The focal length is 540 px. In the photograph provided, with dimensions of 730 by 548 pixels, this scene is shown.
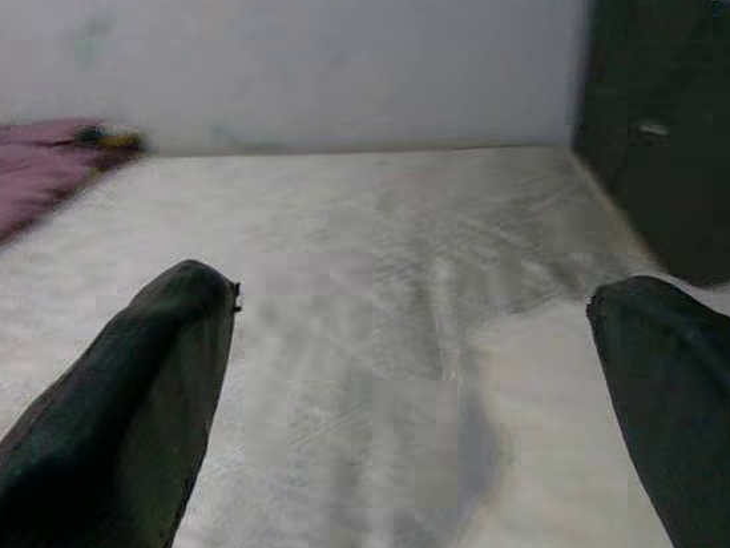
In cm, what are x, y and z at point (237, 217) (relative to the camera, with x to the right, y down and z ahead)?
(-23.1, -10.3, 99.5)

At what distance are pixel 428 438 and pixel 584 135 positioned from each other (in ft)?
2.572

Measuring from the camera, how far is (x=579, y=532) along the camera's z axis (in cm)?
27.7

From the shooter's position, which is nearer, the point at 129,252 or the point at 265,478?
the point at 265,478

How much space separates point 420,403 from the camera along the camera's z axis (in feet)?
1.875

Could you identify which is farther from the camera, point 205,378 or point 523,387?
point 523,387

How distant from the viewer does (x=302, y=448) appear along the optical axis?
0.530 meters

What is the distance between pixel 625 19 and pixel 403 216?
47.3 centimetres

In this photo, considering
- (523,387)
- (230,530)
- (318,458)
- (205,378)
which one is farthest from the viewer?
(318,458)

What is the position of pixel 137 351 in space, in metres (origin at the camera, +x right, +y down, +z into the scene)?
(-0.028, 0.010, 0.068)

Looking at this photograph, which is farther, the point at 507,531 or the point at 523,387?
the point at 523,387

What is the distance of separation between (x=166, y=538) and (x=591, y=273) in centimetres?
76.3

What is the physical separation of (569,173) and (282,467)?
0.803 metres

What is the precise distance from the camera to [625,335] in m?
0.090

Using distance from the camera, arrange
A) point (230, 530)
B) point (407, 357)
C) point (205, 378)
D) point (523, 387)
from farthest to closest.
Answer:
point (407, 357)
point (230, 530)
point (523, 387)
point (205, 378)

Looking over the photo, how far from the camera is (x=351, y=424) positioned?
1.812ft

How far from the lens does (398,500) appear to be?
0.475 metres

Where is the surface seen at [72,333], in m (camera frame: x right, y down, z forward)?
(-0.386, 0.078, 0.725)

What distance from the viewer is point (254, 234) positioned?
0.930 m

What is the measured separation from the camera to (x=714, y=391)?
6.7 centimetres

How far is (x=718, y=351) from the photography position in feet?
0.228

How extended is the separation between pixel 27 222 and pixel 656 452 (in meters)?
1.170

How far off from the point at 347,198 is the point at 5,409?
0.627 metres
